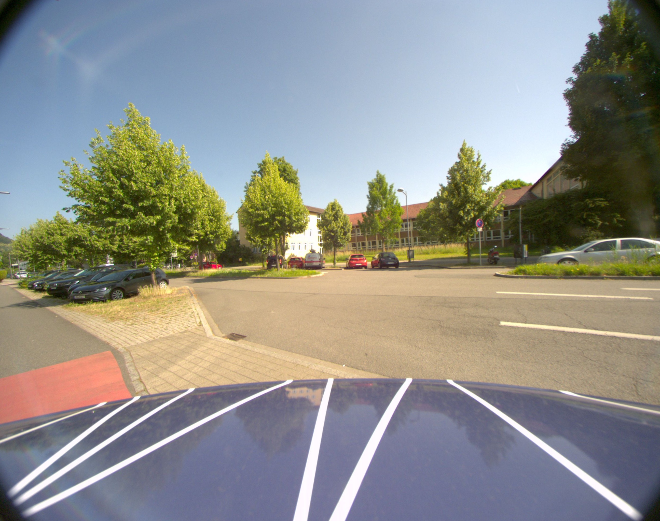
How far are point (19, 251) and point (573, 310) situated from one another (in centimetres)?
4768

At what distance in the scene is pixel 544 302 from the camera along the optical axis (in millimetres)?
6083

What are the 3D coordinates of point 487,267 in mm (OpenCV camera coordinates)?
(10004, 283, 14865)

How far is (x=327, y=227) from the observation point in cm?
2348

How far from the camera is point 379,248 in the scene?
5794 centimetres

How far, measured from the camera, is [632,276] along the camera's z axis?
7622 millimetres

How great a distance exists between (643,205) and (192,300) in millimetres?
31799

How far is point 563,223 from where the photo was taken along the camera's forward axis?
22693 millimetres

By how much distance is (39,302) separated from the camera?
40.4 ft

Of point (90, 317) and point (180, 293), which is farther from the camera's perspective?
point (180, 293)

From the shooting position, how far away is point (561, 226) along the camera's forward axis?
23788 mm

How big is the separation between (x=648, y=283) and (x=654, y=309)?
379cm

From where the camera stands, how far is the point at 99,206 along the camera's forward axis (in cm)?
950

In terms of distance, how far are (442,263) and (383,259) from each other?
6.11 metres

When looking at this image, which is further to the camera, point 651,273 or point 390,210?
point 390,210

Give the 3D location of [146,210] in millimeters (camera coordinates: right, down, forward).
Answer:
(-8017, -2284, 10042)

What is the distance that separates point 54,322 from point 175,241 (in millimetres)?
5071

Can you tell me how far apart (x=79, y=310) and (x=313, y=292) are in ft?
30.1

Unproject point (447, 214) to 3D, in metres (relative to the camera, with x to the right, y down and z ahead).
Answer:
(7.86, -3.31, 15.72)

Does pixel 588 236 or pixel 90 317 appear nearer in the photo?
pixel 90 317

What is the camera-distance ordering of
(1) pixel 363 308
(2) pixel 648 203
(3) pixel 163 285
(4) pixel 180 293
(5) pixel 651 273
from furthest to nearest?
(2) pixel 648 203 > (3) pixel 163 285 > (4) pixel 180 293 > (5) pixel 651 273 > (1) pixel 363 308

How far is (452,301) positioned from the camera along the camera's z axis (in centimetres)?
672

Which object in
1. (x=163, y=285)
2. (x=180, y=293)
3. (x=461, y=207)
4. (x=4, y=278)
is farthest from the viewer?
(x=4, y=278)
